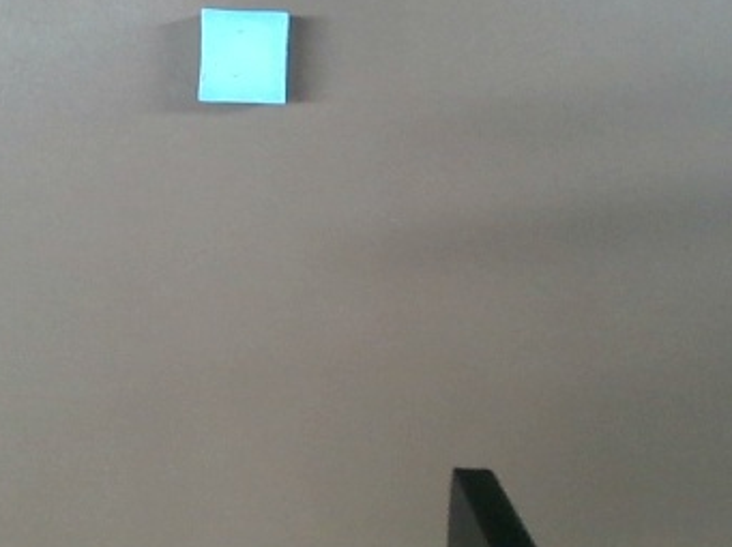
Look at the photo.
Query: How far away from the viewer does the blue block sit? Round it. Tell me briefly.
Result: Its depth is about 56cm.
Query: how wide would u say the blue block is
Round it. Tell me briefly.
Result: Close to 6cm.
